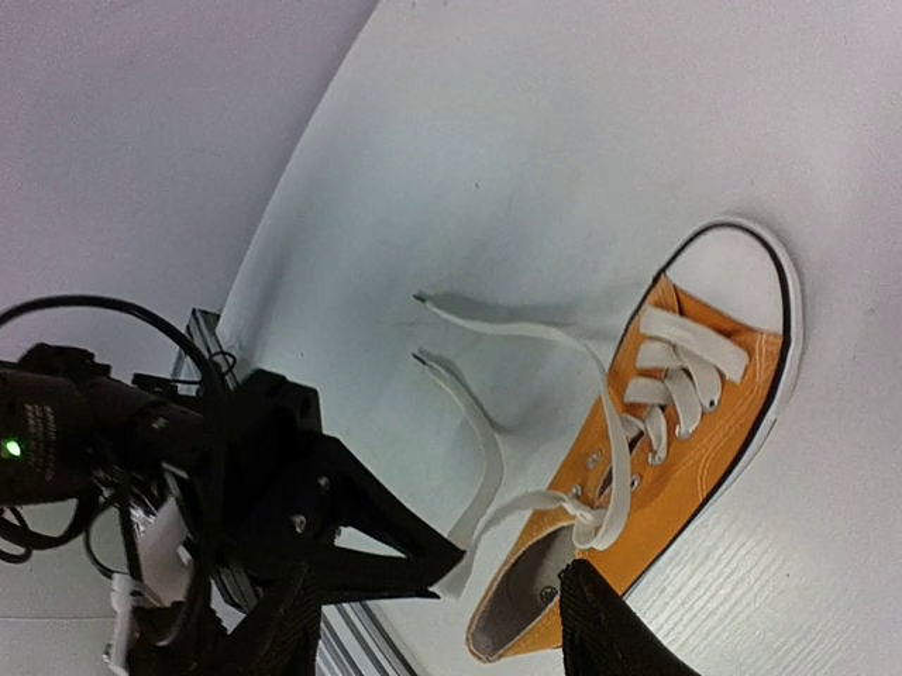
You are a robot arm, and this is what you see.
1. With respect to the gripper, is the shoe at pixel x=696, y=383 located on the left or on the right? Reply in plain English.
For the shoe at pixel x=696, y=383, it's right.
